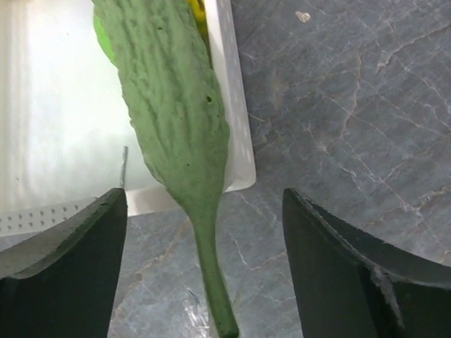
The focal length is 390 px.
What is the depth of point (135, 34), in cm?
15.0
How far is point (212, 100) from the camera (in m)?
0.143
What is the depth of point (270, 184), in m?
0.228
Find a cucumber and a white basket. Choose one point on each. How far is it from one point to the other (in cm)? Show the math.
Cucumber: pixel (161, 61), depth ≈ 14.2 cm
White basket: pixel (6, 108), depth ≈ 30.0 cm
Offset in the image plane ≈ 14.0 cm
Depth offset = 30.0 − 14.2 = 15.8 cm
Distance = √(offset in the image plane² + depth offset²) = √(14.0² + 15.8²) = 21.1 cm
